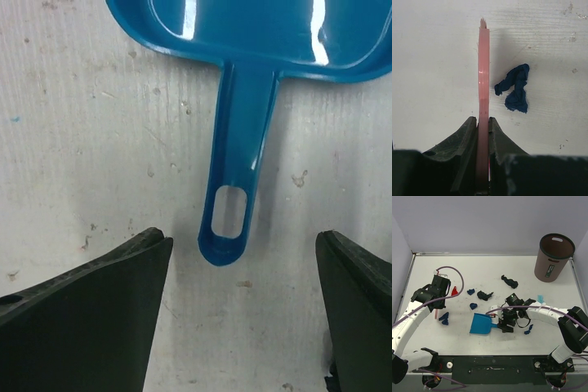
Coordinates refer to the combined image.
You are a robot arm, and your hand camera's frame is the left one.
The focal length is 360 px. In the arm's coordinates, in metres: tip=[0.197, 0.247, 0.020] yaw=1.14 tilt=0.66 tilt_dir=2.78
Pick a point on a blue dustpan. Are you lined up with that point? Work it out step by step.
Blue dustpan: pixel (272, 33)
Where the gripper would land if it went straight down: (242, 233)
Gap right in the picture ≈ 0.012 m
Gap up in the picture ≈ 0.085 m
Picture right, in the arm's axes = (cos(yaw), sin(yaw)) = (cos(1.14), sin(1.14)) = (0.418, 0.909)
Picture up, in the arm's axes = (-sin(yaw), cos(yaw)) = (-0.909, 0.418)
Move = gap right × picture right + gap up × picture up = 0.012 × (0.418, 0.909) + 0.085 × (-0.909, 0.418) = (-0.072, 0.046) m
New position = tip + move = (0.197, 0.247) + (-0.072, 0.046) = (0.125, 0.293) m
Distance to move = √((-0.072)² + 0.046²) = 0.085 m
Lined up (within 0.02 m)? 0.085 ≥ 0.02, so no
